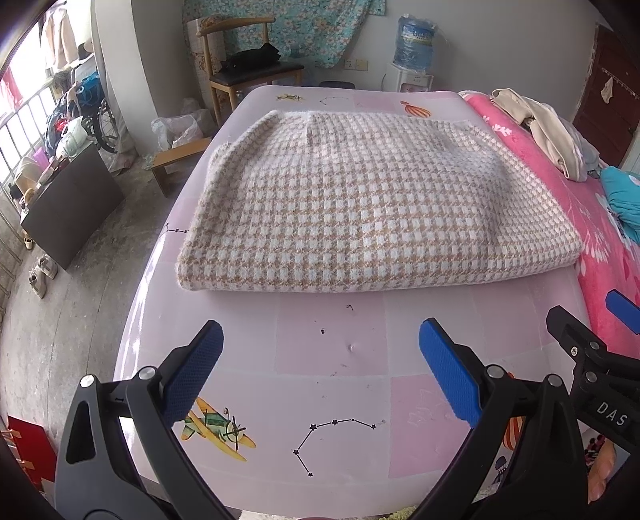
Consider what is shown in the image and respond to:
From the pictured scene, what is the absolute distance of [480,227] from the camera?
19.9 cm

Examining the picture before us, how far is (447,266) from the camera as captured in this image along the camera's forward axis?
19.5 centimetres

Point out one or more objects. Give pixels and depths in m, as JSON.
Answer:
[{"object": "checked sweater", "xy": [376, 204], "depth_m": 0.217}, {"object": "pink bed", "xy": [331, 360], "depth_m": 0.189}]

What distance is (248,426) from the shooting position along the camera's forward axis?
0.158m

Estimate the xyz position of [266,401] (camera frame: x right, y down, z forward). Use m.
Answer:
(-0.045, 0.119, 0.170)

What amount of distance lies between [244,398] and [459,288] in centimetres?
22.9

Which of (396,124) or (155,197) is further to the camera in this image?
(155,197)

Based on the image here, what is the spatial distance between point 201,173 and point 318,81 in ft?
5.066

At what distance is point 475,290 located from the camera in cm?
22.2

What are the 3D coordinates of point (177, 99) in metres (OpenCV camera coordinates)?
(-0.911, -0.985, 1.119)

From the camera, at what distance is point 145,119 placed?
1.016m

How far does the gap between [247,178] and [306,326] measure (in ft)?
0.531

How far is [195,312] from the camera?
20.7cm

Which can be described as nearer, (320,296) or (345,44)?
(320,296)

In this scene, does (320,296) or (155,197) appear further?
(155,197)

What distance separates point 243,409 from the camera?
0.165 metres

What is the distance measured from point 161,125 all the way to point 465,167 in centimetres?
145.7

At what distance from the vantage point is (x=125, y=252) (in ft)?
2.664
